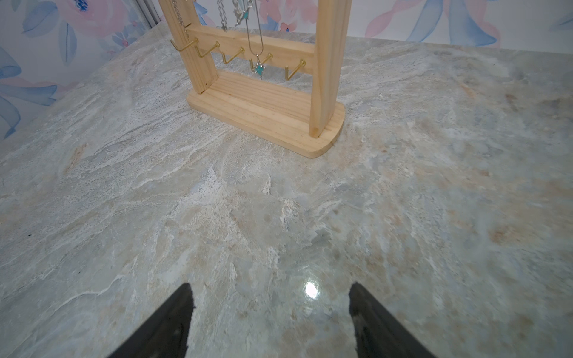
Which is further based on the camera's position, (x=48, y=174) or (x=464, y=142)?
(x=48, y=174)

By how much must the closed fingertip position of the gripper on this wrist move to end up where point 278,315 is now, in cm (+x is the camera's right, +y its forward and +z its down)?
(0.3, 7.5, 5.8)

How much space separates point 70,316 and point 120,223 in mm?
90

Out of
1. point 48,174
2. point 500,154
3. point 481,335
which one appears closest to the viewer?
point 481,335

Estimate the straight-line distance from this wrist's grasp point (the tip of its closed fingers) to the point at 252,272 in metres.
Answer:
0.10

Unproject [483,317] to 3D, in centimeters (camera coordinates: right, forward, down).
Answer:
(15.8, 15.0, 9.7)

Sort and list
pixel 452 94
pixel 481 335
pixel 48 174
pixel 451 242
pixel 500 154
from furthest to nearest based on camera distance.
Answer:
1. pixel 48 174
2. pixel 452 94
3. pixel 500 154
4. pixel 451 242
5. pixel 481 335

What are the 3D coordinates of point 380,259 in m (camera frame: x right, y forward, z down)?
(0.096, 0.180, 0.067)

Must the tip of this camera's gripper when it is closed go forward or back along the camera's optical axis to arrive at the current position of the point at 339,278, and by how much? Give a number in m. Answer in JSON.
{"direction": "forward", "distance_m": 0.083}

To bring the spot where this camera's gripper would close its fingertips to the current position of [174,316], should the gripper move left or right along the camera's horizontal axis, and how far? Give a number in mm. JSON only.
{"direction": "left", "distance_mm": 39}

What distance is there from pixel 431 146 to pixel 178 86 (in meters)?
0.41

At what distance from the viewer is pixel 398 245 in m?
0.18

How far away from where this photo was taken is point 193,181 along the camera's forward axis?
259mm

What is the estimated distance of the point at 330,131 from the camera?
0.25 m

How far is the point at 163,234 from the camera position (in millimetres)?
227

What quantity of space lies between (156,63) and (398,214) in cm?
52.5

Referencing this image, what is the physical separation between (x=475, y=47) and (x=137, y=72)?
61.8 cm

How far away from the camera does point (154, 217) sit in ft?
0.79

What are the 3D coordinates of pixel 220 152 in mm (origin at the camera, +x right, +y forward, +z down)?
(-74, 278, -35)

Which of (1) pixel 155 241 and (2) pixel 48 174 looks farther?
(2) pixel 48 174

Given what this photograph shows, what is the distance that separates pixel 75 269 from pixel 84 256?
13 mm

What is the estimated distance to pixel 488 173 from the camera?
8.04 inches

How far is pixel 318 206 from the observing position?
21.4cm

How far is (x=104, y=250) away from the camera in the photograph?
0.746ft

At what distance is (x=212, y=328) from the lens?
0.17 meters

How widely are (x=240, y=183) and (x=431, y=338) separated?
214 millimetres
